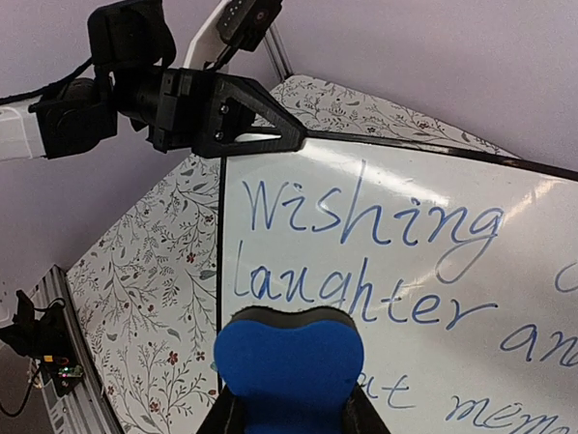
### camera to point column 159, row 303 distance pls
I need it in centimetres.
About 47.4 centimetres from the camera.

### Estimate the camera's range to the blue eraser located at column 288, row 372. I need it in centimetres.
7.7 centimetres.

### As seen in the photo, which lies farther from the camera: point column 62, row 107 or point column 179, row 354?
Point column 179, row 354 is farther.

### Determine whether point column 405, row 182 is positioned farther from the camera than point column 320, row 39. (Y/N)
N.

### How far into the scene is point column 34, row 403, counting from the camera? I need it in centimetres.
Somewhere near 41.7 centimetres.

